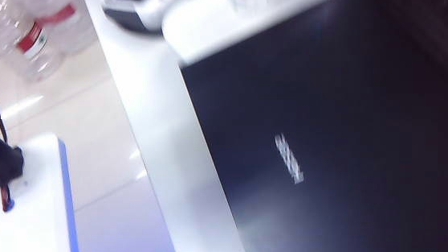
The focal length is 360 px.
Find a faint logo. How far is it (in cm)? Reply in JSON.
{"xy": [288, 158], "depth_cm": 35.6}
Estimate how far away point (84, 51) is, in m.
2.21
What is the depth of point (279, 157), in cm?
35.9
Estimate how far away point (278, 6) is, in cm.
49.3
